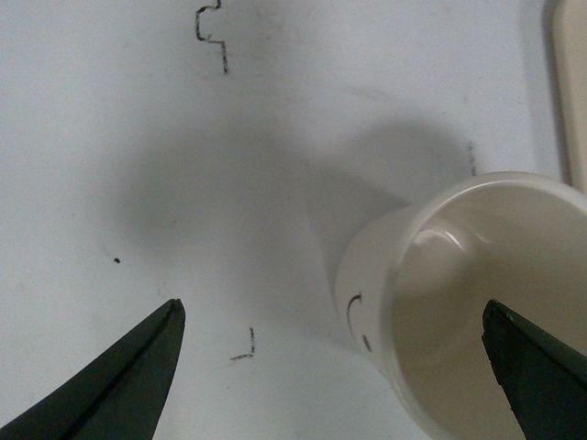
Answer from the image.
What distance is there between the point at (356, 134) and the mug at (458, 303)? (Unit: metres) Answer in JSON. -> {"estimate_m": 0.109}
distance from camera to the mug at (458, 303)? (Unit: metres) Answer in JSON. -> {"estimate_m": 0.201}
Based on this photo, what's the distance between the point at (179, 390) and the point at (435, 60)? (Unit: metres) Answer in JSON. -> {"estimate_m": 0.229}
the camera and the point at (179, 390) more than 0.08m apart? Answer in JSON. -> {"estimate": true}
